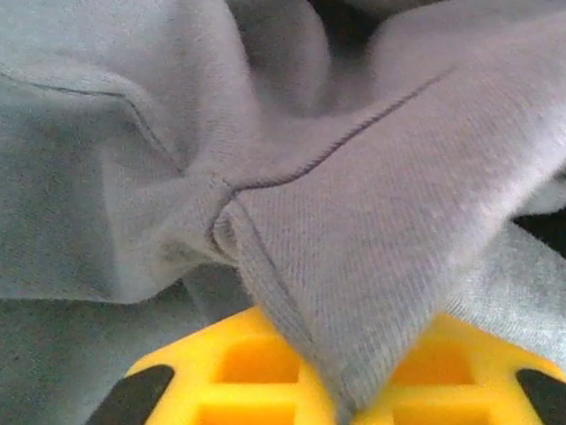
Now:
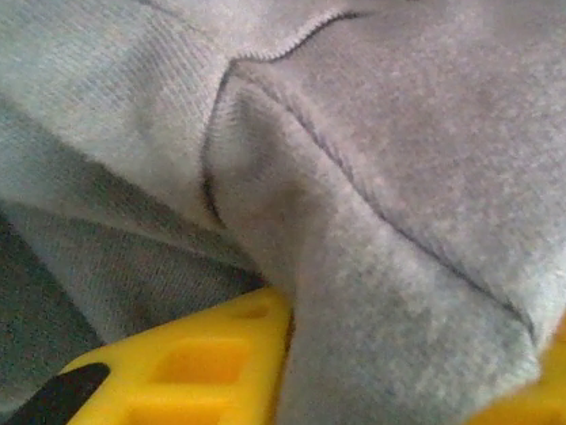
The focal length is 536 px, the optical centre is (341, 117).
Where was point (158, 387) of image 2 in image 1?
on the gripper
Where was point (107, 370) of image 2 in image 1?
on the gripper
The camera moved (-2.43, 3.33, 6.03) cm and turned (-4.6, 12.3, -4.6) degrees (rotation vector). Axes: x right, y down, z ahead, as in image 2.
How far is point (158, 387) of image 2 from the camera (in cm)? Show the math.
Match in image 1: it moves with the camera, so can't triangulate
Depth by eye ≈ 6.1 cm
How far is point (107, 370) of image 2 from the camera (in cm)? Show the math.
Match in image 1: it moves with the camera, so can't triangulate
Depth by eye ≈ 6.4 cm
